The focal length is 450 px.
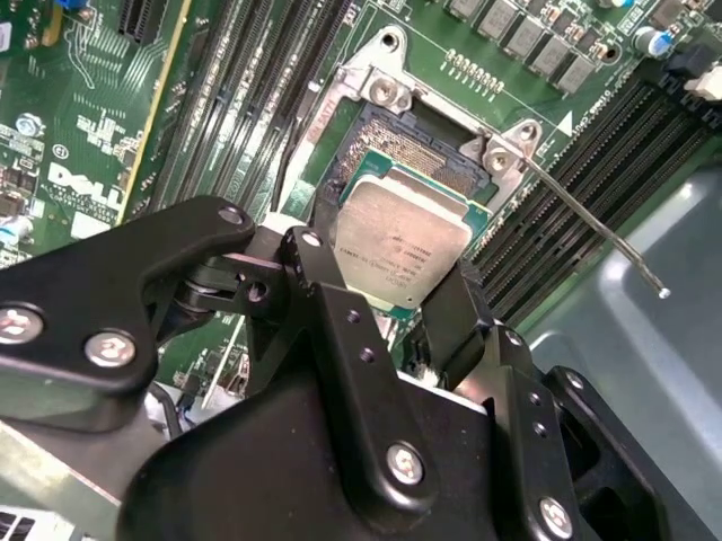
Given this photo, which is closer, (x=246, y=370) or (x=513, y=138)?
(x=513, y=138)

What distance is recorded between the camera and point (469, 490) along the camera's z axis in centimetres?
7.4

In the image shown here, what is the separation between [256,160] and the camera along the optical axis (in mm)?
156

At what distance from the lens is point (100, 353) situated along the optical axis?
61mm

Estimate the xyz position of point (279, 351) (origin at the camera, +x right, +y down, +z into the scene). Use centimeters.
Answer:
(-1.8, 1.9, 10.0)

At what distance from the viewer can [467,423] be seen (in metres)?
0.089

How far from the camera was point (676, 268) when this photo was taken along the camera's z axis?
0.159 metres

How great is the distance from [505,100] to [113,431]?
5.56 inches

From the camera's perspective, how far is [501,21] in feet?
0.419

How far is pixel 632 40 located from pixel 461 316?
0.100 metres

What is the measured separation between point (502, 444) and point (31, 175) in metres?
0.179

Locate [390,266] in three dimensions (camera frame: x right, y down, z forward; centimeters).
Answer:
(1.1, 0.0, 15.1)

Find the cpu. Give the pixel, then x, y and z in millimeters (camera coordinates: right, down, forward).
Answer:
[402, 238], at (14, -9, 145)

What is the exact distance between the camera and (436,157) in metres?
0.154

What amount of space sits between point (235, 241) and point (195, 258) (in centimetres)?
1.3

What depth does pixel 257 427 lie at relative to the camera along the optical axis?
0.215 ft

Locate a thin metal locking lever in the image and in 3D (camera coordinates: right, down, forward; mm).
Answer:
[597, 225], at (62, -11, 116)

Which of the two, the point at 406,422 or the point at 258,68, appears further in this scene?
the point at 258,68

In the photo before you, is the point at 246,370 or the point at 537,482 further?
the point at 246,370
